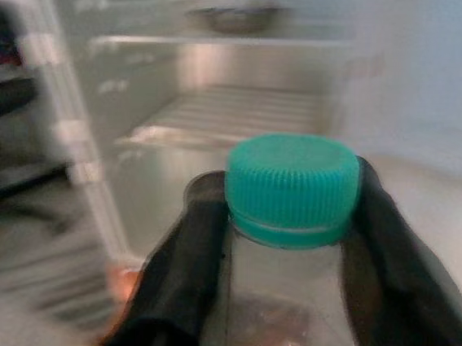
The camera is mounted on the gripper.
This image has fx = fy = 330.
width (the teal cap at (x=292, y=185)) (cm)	2.9
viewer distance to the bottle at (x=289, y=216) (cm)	6.7
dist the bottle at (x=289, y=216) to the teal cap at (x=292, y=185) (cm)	0.7
